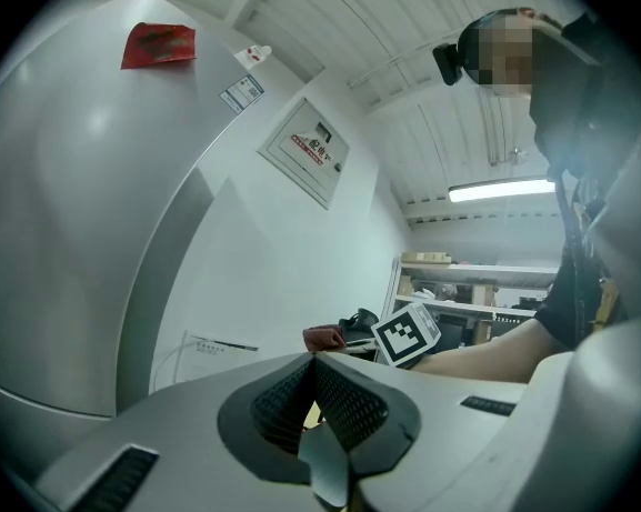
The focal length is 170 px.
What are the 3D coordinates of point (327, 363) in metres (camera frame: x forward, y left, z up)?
(0.087, -0.004, -0.063)

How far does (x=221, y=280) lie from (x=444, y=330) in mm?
1706

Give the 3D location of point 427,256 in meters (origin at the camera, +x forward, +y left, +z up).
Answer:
(1.781, -1.246, 0.011)

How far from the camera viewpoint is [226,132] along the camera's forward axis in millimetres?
555

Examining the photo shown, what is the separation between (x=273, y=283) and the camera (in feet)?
2.35

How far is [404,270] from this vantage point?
2.07 meters

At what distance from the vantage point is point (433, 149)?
1.48 meters

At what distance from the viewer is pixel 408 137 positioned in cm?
147.3

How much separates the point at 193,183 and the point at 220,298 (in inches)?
17.19

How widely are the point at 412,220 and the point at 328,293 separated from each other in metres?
2.47

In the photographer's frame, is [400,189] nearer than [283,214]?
No

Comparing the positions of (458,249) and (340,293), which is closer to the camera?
(340,293)

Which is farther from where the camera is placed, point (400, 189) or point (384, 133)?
point (400, 189)

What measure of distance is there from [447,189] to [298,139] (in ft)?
6.93

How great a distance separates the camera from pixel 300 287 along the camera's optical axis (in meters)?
0.81

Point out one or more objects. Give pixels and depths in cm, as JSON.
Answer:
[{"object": "cloth", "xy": [323, 339], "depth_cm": 28.3}]

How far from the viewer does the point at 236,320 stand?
0.59 meters

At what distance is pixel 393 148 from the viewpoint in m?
1.66
